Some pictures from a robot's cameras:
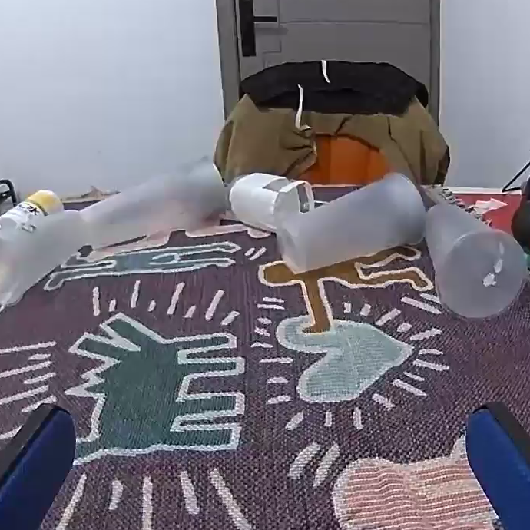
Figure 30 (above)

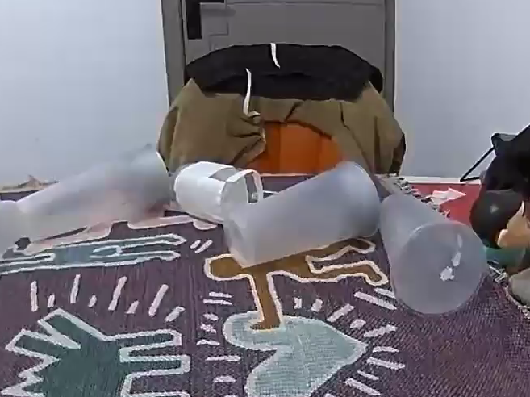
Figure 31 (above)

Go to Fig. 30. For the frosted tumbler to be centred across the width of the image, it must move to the right.
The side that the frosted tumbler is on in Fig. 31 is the left.
